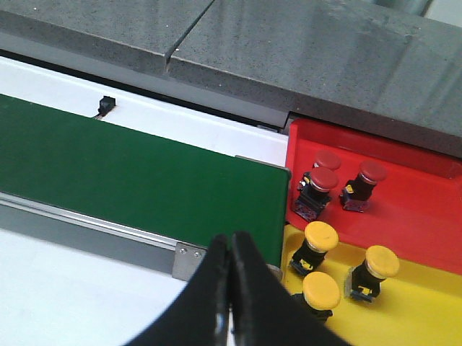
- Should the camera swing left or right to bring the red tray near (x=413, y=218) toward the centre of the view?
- Right.
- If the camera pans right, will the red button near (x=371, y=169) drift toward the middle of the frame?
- Yes.
